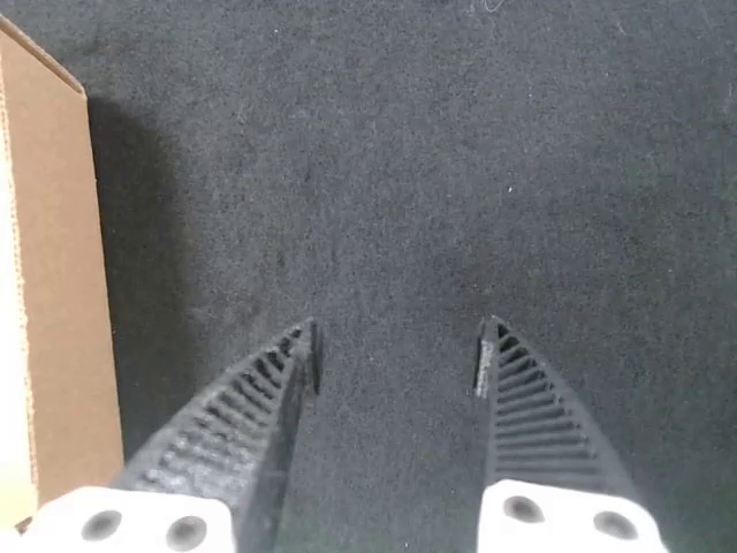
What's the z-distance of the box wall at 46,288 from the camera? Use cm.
15.3
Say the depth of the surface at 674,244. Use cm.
18.2
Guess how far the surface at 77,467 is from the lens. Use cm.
15.2
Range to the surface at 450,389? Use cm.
18.1
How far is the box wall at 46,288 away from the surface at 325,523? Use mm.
116
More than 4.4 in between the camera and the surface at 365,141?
Yes.
